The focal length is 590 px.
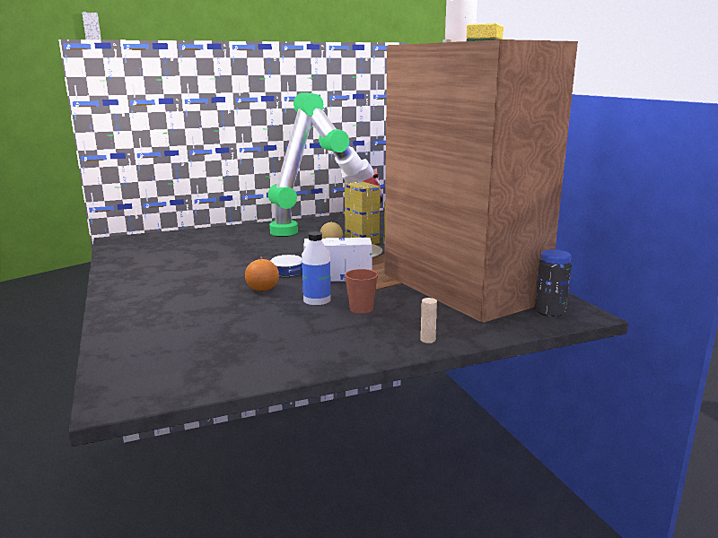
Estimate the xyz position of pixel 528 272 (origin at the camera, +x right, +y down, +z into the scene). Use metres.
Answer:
(0.356, 0.007, 1.245)

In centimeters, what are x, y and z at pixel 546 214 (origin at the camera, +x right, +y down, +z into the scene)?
(38.7, -11.2, 122.5)

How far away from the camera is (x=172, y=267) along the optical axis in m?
1.556

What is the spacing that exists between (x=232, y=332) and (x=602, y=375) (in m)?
1.049

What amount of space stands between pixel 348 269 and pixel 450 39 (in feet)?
1.851

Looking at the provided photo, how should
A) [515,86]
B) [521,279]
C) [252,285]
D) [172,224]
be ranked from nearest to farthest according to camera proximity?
[515,86] < [521,279] < [252,285] < [172,224]

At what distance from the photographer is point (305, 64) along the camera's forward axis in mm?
1899

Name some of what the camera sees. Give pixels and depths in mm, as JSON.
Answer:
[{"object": "bottle", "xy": [316, 271], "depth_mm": 1284}, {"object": "jar", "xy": [553, 282], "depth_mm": 1215}, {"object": "cylinder", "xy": [428, 320], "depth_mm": 1114}, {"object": "cup", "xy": [361, 290], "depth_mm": 1239}]

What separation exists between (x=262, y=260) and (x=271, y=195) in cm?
48.8

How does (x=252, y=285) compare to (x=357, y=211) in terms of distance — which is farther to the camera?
(x=357, y=211)

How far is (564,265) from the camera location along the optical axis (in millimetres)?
1205

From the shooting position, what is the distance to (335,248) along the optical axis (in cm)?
141.8

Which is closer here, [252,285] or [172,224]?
[252,285]

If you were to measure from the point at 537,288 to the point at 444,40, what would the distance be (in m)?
0.557

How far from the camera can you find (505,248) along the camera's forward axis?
3.896 feet

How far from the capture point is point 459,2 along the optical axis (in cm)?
124.0

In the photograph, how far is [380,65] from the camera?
199.0cm

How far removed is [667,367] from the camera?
1.429 meters
